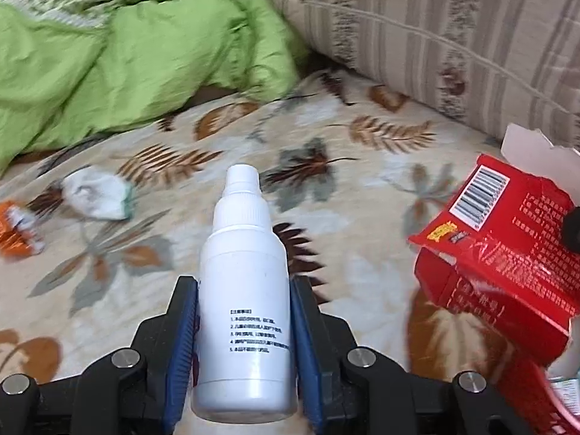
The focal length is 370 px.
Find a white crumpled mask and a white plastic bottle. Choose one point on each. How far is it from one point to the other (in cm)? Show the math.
White crumpled mask: pixel (98, 194), depth ≈ 42.1 cm
White plastic bottle: pixel (244, 302), depth ≈ 9.9 cm
Offset across the image ≈ 17.7 cm
Depth offset = 42.1 − 9.9 = 32.2 cm
Straight-line distance = √(offset across the image² + depth offset²) = √(17.7² + 32.2²) = 36.7 cm
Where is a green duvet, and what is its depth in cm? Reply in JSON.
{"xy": [53, 85], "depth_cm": 59.8}
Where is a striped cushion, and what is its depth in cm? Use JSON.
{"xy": [456, 19], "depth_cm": 45.6}
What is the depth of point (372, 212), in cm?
37.7
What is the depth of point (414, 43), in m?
0.550
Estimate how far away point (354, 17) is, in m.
0.634
